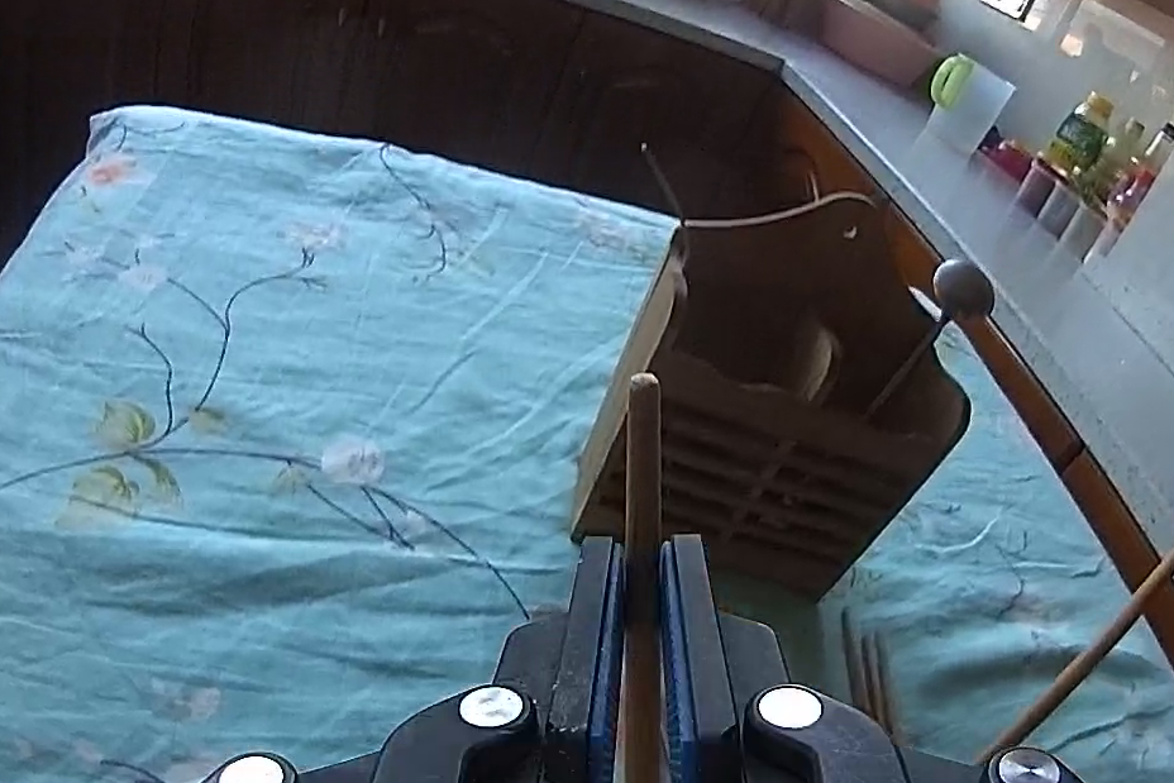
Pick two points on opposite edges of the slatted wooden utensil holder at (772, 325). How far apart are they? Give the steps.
Physical size ≈ 19.0 cm
Edge pixels: (722, 567), (869, 200)
Size in the image = sqrt((869 - 722)^2 + (567 - 200)^2) = 395 px
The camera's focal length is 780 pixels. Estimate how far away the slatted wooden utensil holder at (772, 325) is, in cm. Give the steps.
Distance from the camera = focal length * physical size / size in the image = 780 * 19.0 / 395 = 37.5 cm
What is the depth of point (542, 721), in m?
0.077
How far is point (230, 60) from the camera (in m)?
1.126
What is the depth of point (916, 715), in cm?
35.3
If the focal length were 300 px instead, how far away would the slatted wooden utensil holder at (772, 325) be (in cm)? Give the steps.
Distance from the camera = focal length * physical size / size in the image = 300 * 19.0 / 395 = 14.4 cm
